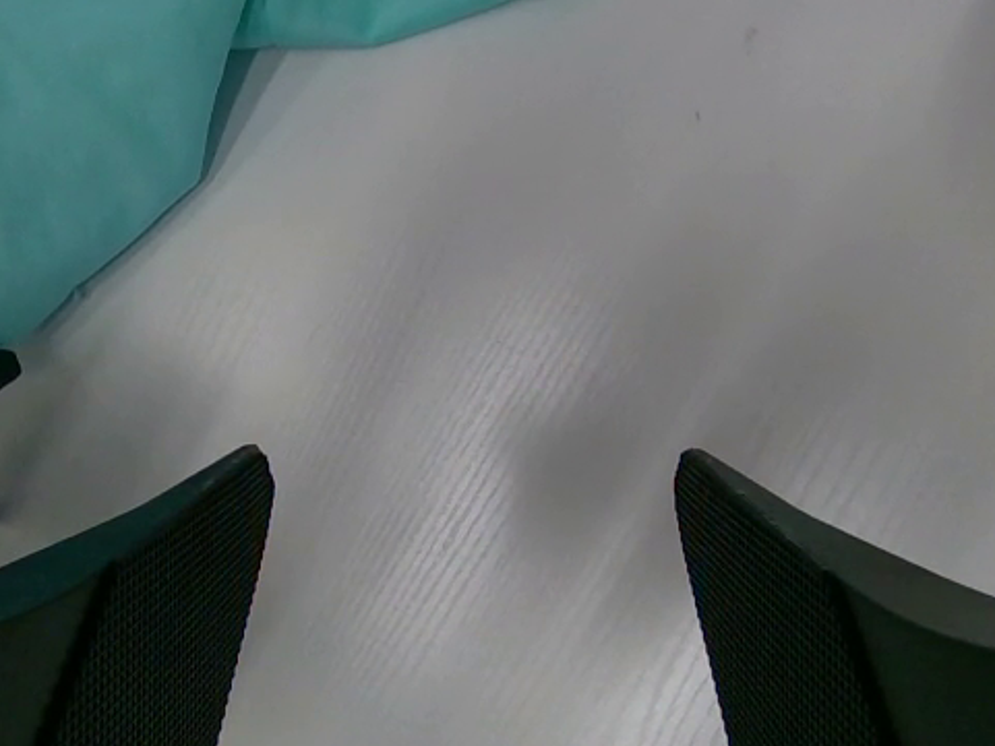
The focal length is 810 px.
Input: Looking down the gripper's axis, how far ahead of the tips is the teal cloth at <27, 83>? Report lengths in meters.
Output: 0.146 meters
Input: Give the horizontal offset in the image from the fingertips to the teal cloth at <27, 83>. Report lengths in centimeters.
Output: left: 13.9 centimeters
